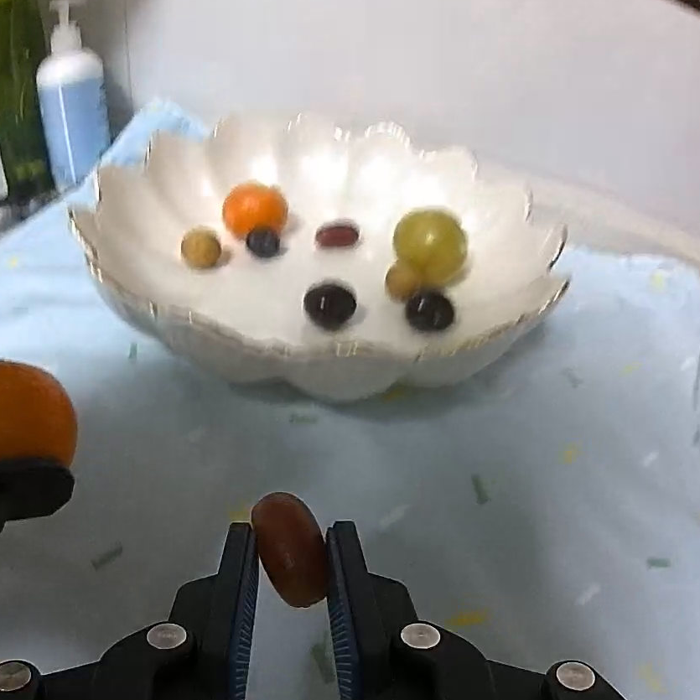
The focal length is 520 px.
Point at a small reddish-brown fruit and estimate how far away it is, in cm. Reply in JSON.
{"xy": [290, 548], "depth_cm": 11.4}
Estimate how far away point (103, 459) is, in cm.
22.6
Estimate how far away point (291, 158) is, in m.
0.375
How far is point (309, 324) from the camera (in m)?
0.288
